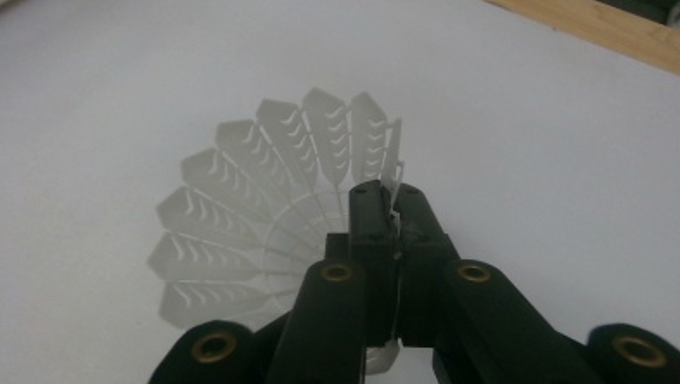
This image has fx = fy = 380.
Estimate how far from the lens the spot at pixel (362, 272) is. (in centimeters)
Roughly 7.4cm from the viewpoint.
What's nearer the camera in this picture, the spot at pixel (111, 52) or the spot at pixel (429, 211)?
I'd say the spot at pixel (429, 211).
How far away from the viewer does the spot at pixel (282, 61) sit? (in centimeters)
The camera is 25.8cm from the spot at pixel (282, 61).
Would you say the spot at pixel (381, 99) or the spot at pixel (154, 220) is farther from the camera?
Probably the spot at pixel (381, 99).
How far back from the lens is the spot at pixel (23, 21)? (in centimeters)
I'd estimate 25.6cm.
